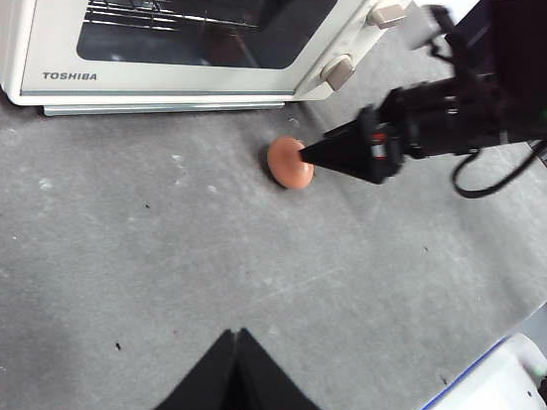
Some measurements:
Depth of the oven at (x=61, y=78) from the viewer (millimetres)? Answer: Somewhere near 339 mm.
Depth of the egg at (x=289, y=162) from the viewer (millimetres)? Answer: Somewhere near 459 mm.
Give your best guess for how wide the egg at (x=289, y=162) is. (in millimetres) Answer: Something like 34 mm.
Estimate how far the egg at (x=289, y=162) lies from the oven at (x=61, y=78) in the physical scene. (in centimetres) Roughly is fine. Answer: roughly 22 cm
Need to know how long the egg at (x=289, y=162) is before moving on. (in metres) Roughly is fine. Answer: I'd say 0.06 m.
